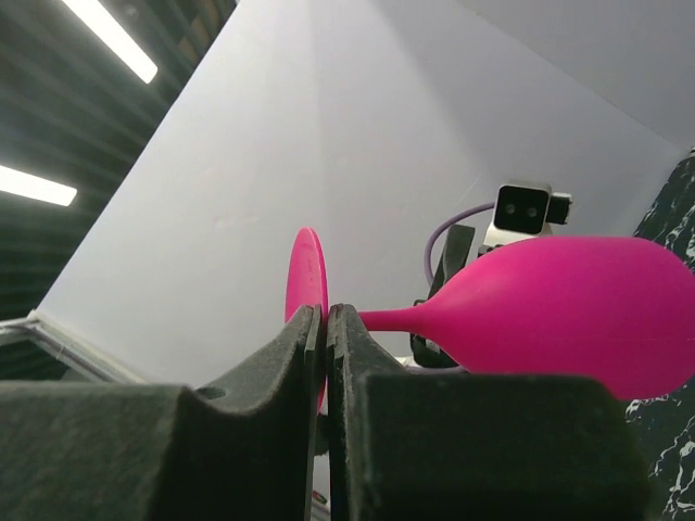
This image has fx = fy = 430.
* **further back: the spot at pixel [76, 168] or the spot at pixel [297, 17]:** The spot at pixel [76, 168]
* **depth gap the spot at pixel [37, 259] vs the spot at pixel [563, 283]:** 2.5 metres
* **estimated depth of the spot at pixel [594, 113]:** 0.9 metres
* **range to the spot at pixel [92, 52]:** 2.1 metres
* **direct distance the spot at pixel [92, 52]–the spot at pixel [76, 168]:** 0.7 metres
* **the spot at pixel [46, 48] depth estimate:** 1.9 metres
